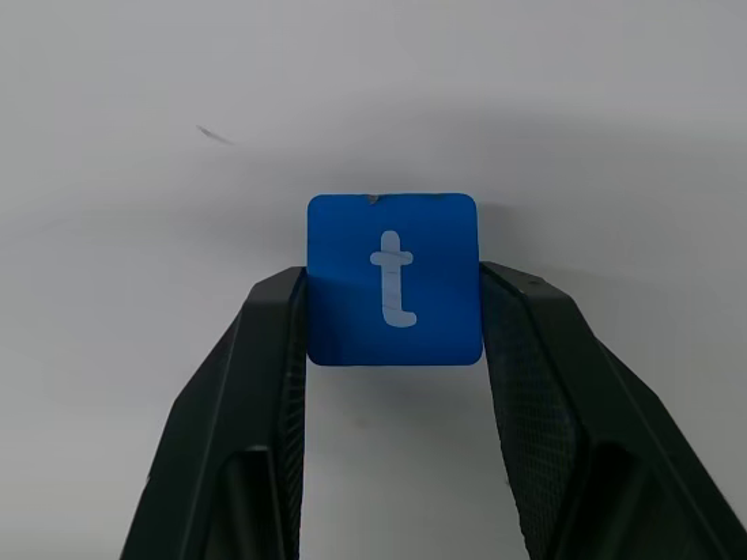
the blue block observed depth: 0.094 m
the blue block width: 0.030 m
